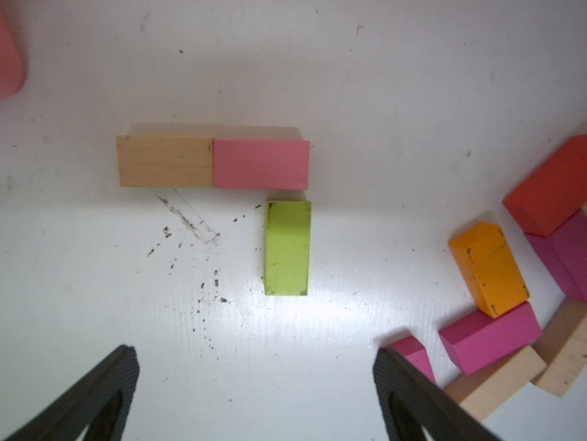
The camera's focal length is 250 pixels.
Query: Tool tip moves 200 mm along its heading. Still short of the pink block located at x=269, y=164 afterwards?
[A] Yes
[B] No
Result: B
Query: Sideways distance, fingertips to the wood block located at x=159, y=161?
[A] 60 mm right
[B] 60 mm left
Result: B
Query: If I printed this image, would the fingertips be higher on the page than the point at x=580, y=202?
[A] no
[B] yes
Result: A
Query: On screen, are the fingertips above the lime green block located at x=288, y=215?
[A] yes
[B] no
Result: B
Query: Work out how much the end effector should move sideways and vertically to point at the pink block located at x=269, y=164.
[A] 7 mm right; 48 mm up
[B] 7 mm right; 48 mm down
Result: A
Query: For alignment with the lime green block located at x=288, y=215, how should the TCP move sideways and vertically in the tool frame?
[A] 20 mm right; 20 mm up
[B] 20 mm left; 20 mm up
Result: A
